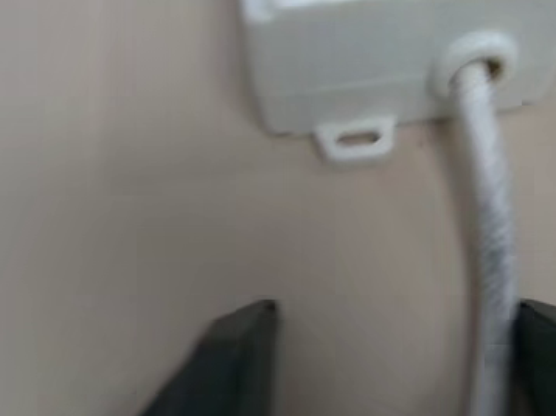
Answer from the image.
For my depth test, please say which of the spot at <406, 157> and the spot at <92, 56> is the farther object. Answer in a sentence. Answer: Comparing the spot at <406, 157> with the spot at <92, 56>, the object at greater depth is the spot at <92, 56>.
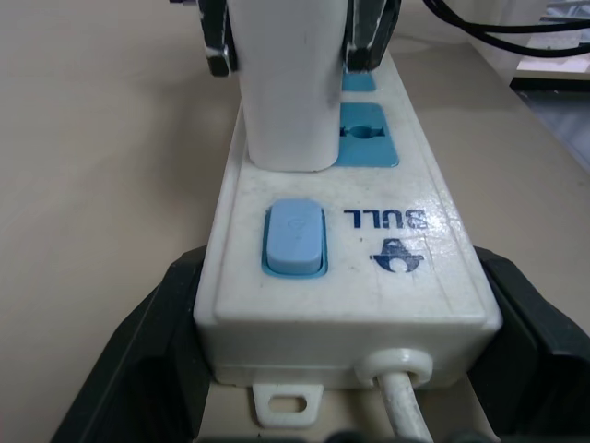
For my depth test, please say which of the spot at <461, 70> and the spot at <26, 226> is the farther object. Answer in a sentence. Answer: Comparing the spot at <461, 70> with the spot at <26, 226>, the object at greater depth is the spot at <461, 70>.
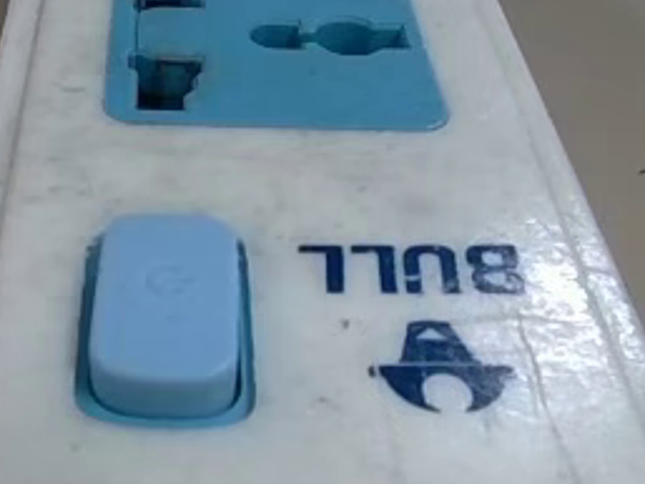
For my depth test, please say which of the spot at <166, 427> and the spot at <430, 156> is the farther object. Answer in a sentence. Answer: Comparing the spot at <166, 427> with the spot at <430, 156>, the object at greater depth is the spot at <430, 156>.
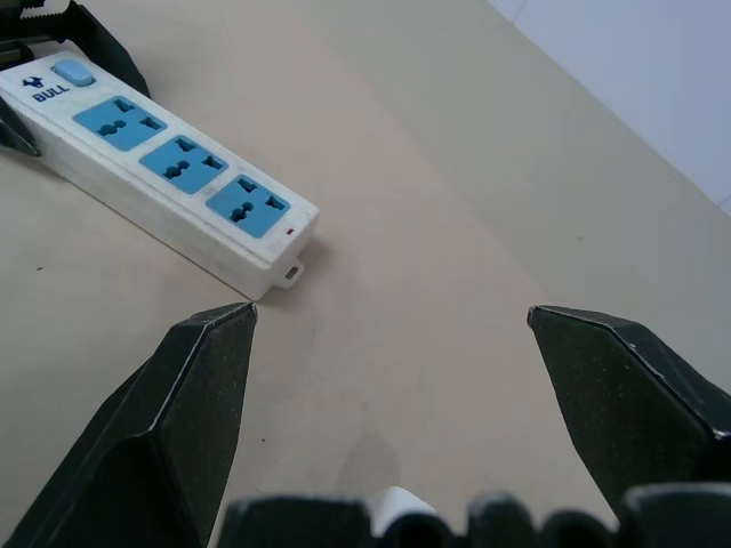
For my depth test, please say which of the spot at <626, 324> and the spot at <24, 83> is the farther object. Answer in a sentence. Answer: Comparing the spot at <626, 324> with the spot at <24, 83>, the object at greater depth is the spot at <24, 83>.
